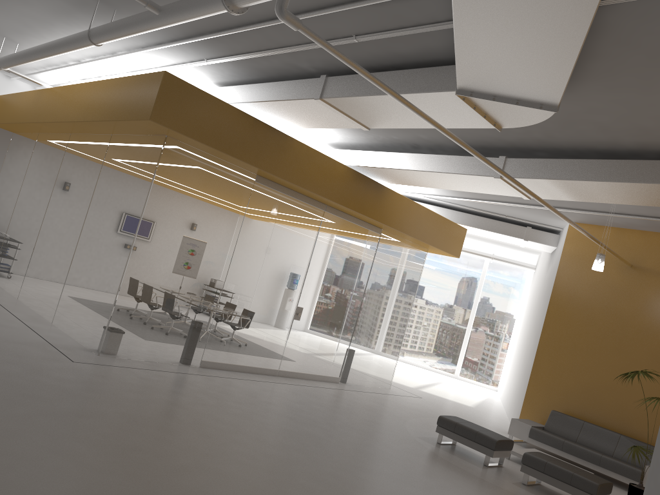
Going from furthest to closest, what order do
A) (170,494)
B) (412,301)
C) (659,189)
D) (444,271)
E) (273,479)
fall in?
(444,271) → (412,301) → (659,189) → (273,479) → (170,494)

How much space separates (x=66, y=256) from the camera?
9.65 metres

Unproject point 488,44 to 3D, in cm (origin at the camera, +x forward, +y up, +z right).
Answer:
(472, 168, 131)

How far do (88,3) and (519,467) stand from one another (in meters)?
8.93

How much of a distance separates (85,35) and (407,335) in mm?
15429

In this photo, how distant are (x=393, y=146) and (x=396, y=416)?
469 cm

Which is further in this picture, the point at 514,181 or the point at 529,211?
the point at 529,211

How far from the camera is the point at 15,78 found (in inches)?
516

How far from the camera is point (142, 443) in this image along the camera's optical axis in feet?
16.9

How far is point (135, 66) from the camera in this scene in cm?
967

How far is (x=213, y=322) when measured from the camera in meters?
9.33

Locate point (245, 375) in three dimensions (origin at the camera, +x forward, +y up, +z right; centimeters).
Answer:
(967, -217, -143)

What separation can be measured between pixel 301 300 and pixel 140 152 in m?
3.88

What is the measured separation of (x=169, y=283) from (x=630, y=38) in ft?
21.9

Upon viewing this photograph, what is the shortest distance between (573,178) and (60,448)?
6.57 meters

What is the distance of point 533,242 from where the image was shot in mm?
13190

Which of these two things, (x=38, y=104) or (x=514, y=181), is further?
(x=38, y=104)

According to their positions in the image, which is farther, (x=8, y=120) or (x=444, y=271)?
(x=444, y=271)

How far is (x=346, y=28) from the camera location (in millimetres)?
6061

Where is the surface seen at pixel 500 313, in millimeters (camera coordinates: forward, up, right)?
(19660, -2272, 5864)

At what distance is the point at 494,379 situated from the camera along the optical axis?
764 inches

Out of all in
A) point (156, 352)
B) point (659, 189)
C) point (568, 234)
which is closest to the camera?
point (659, 189)

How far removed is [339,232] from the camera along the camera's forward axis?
1103 cm
